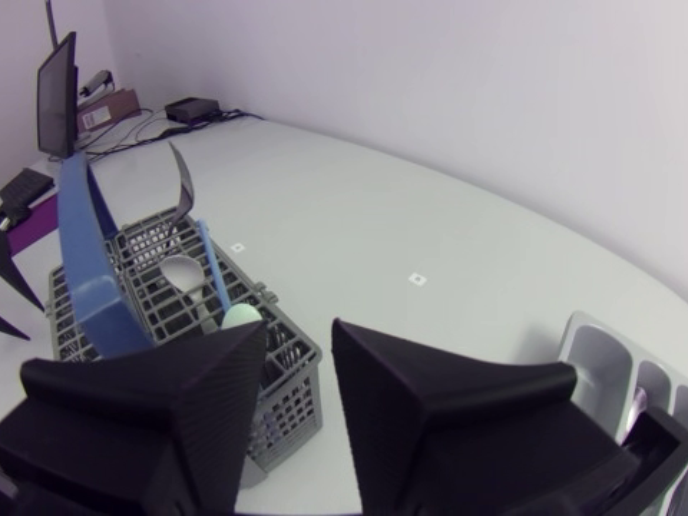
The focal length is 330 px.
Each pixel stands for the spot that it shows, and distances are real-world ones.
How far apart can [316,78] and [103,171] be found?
24.28 inches

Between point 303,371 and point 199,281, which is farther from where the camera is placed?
point 199,281

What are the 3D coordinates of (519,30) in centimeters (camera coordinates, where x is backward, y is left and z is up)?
(-34.3, -27.5, 32.6)

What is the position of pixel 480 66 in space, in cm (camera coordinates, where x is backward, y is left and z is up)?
(-42.1, -22.8, 29.7)

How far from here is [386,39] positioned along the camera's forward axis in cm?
49.9

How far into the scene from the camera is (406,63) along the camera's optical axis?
506 mm

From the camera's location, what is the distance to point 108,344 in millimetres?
76

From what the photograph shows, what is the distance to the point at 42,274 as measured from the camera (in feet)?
1.220

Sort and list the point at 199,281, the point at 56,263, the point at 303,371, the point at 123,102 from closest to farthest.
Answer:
the point at 303,371, the point at 199,281, the point at 56,263, the point at 123,102

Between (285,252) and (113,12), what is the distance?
2403 millimetres

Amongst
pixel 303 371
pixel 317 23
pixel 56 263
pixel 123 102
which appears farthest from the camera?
pixel 123 102

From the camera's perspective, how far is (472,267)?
0.383m

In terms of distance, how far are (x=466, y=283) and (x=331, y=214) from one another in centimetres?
21.7

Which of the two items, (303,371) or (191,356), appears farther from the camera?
(303,371)

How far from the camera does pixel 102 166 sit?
2.338 ft

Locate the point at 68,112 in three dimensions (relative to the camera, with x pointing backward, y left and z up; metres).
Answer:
(-0.580, 0.740, 0.395)

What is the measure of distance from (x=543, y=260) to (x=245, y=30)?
88.6 cm

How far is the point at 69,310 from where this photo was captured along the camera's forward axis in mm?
176

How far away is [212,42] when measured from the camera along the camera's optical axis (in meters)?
0.834

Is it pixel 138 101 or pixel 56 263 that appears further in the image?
pixel 138 101

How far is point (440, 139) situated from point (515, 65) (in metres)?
0.205

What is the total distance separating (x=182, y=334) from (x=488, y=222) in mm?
429

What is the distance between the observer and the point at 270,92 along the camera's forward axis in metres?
0.796
